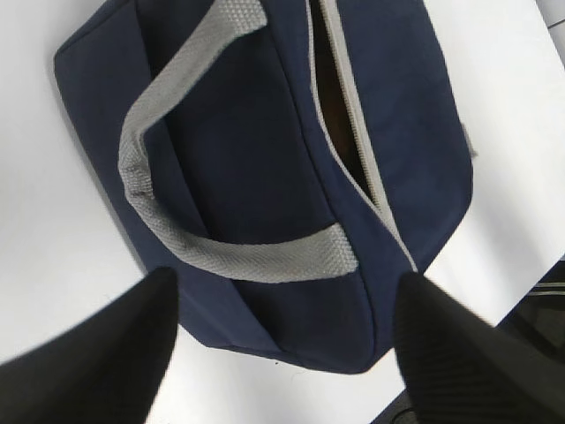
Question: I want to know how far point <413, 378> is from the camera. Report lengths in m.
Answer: 0.099m from the camera.

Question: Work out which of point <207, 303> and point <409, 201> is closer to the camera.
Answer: Point <409, 201> sits closer.

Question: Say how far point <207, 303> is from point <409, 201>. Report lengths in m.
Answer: Estimated: 0.138m.

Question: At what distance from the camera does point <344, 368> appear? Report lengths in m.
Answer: 0.209m or so.

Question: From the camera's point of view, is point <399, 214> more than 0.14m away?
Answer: Yep.

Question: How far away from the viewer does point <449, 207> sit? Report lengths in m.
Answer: That's 0.239m.

